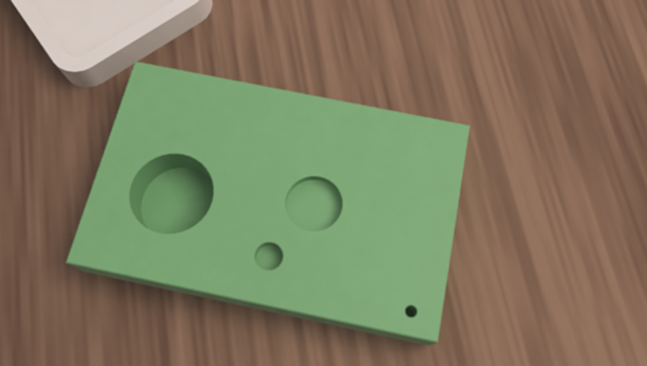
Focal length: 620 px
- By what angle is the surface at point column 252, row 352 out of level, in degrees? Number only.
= 0
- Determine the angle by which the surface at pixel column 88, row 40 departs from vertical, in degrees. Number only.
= 90
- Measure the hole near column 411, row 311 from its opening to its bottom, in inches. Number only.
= 0.4
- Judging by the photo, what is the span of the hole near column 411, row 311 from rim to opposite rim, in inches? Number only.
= 0.2
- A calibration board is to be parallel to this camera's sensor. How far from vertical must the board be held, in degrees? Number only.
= 72
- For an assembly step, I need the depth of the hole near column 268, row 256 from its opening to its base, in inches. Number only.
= 0.2
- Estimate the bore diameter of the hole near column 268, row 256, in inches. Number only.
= 0.5
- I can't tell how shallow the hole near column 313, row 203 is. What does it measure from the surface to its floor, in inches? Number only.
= 0.2
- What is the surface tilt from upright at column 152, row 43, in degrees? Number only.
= 0
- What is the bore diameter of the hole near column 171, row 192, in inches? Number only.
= 1.4
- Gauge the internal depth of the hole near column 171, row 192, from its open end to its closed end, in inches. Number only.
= 0.7
